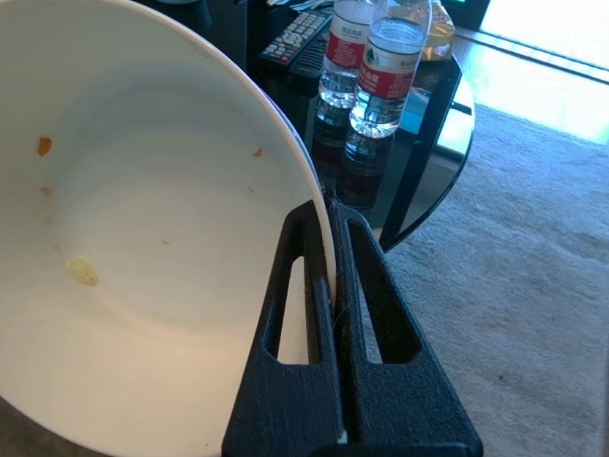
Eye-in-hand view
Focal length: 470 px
### I want to know how far the surface at (427, 28) is from the camera. [centimetres]
51.4 cm

### I want to know how far the surface at (453, 214) is from the camera. [centimetres]
114.5 cm

### I want to know how far the surface at (334, 85) is from the camera. [centimetres]
62.3 cm

### I want to know how far the surface at (541, 69) is from the camera. [centimetres]
167.6 cm

